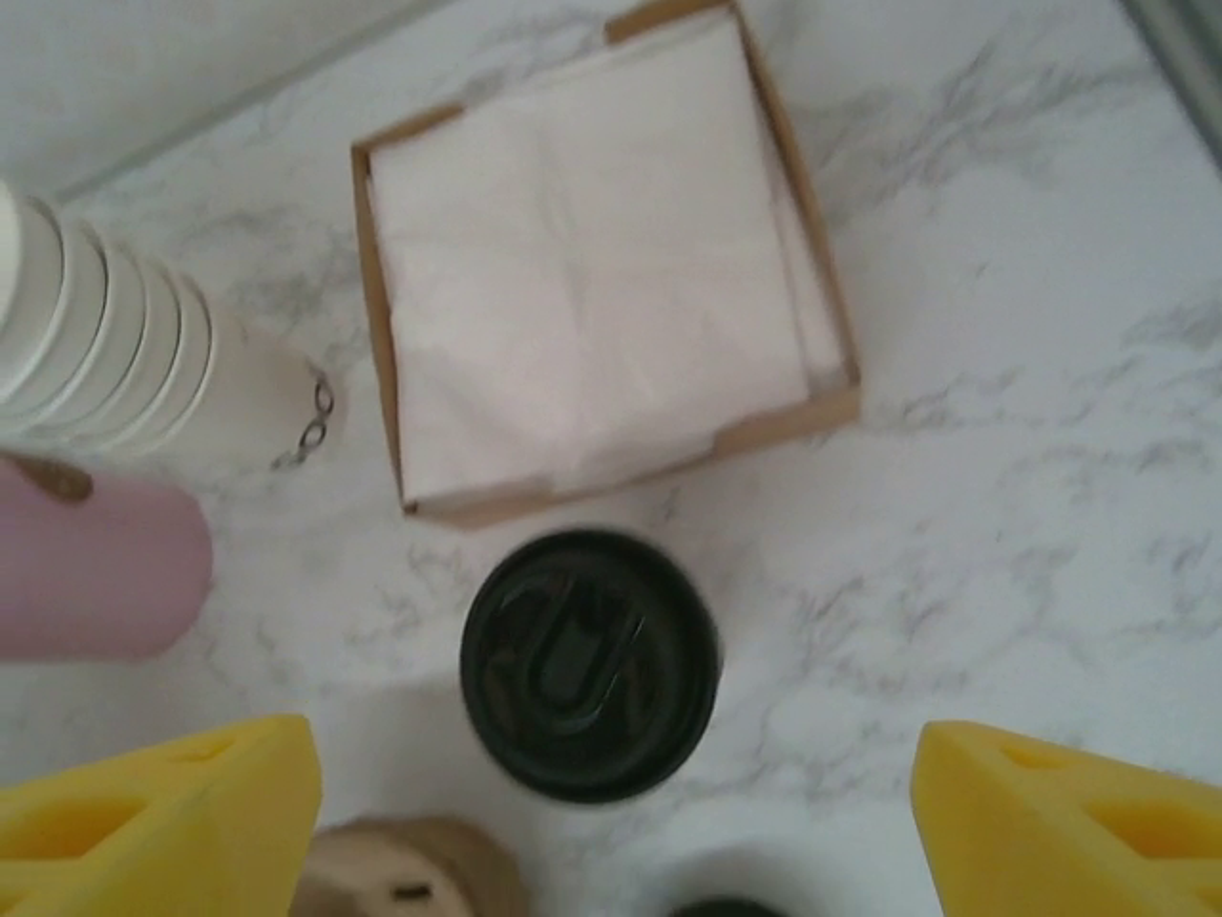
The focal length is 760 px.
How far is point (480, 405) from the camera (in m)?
0.353
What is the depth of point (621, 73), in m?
0.366
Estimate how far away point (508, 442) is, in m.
0.345
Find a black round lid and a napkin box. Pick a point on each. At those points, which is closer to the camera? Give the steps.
Black round lid: pixel (592, 654), depth: about 23.2 cm
Napkin box: pixel (829, 409), depth: about 31.4 cm
Compare the depths: 23.2 < 31.4
Closer: black round lid
